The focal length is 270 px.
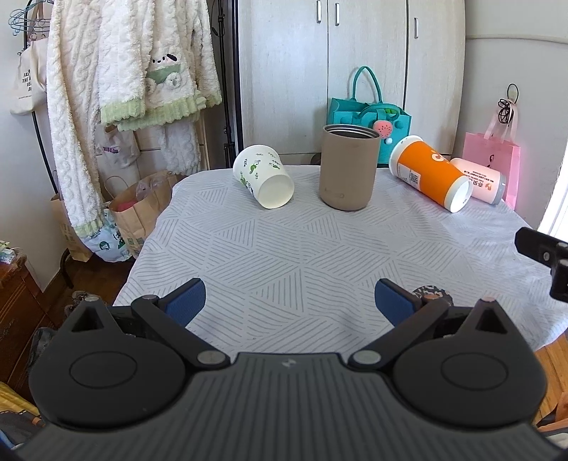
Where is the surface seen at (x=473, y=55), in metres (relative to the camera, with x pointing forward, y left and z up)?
(0.837, -0.888, 0.778)

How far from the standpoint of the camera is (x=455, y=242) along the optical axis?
29.1cm

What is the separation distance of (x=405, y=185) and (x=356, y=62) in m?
0.736

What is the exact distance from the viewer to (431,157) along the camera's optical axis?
36.8 centimetres

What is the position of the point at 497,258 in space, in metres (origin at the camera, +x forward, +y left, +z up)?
(0.260, -0.273, -0.051)

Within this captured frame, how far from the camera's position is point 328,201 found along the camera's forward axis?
356 millimetres

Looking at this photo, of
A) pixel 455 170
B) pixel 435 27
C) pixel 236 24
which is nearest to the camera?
pixel 455 170

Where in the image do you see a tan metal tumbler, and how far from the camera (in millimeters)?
(347, 167), 319 millimeters

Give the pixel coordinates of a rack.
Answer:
(222, 71)

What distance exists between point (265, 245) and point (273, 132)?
821 millimetres

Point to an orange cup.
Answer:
(430, 173)

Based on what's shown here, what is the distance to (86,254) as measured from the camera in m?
1.012

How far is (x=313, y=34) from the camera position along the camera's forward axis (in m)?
0.824

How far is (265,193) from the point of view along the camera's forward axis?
340mm

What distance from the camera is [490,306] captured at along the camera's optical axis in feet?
0.235

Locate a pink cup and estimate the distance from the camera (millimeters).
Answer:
(479,180), 368 millimeters

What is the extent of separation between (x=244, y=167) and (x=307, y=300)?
8.36 inches

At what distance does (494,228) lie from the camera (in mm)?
319

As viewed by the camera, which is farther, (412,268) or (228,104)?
(228,104)

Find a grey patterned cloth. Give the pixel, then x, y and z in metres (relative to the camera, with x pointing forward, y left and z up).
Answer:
[284,248], at (0.287, 0.003, -0.032)

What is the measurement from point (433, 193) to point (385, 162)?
2.007 ft
